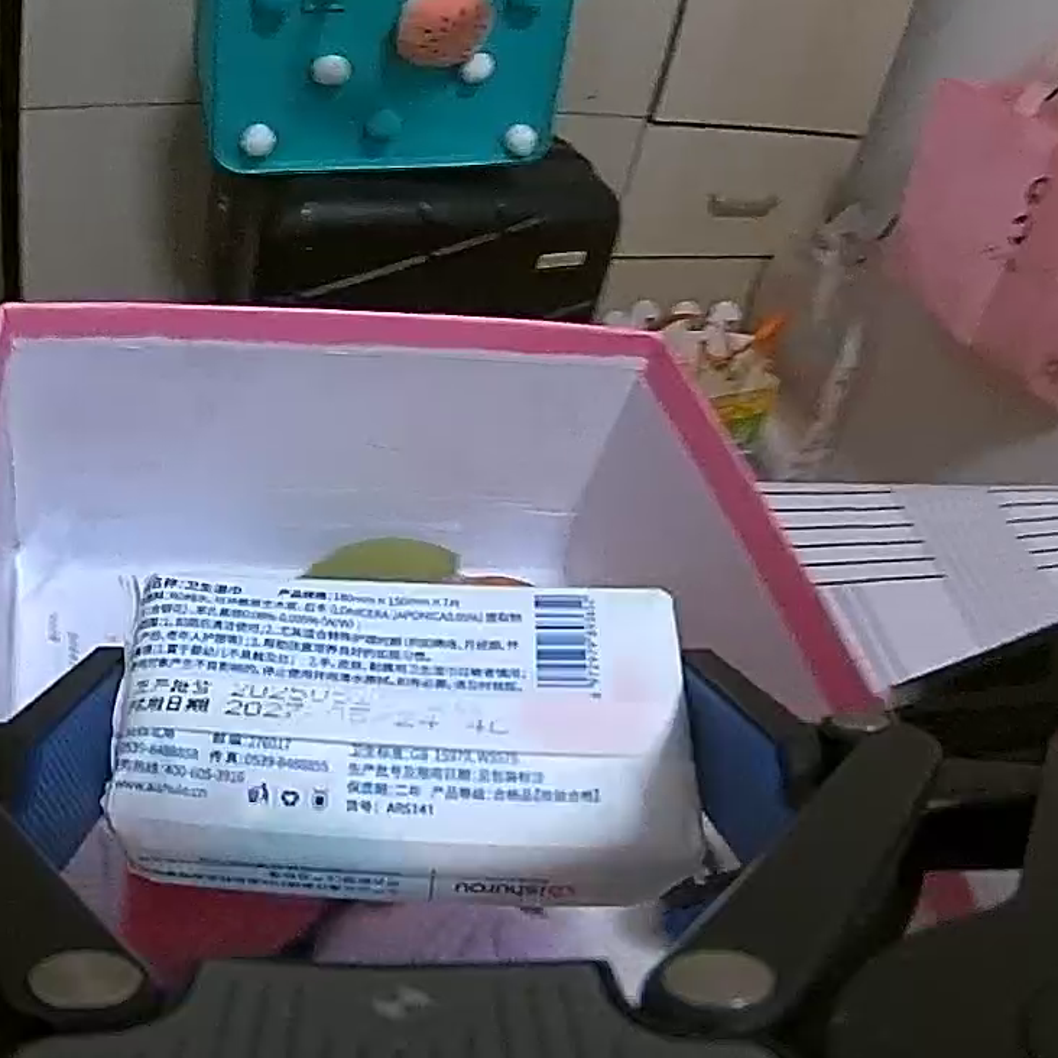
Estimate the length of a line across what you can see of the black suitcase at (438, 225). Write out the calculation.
Actual size ≈ 35.7 cm
Endpoints: (212, 214), (617, 234)
Size in the image = √((617 - 212)² + (234 - 214)²) = 405 px
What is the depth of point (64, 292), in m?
1.052
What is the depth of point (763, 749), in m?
0.110
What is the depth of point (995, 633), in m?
0.404
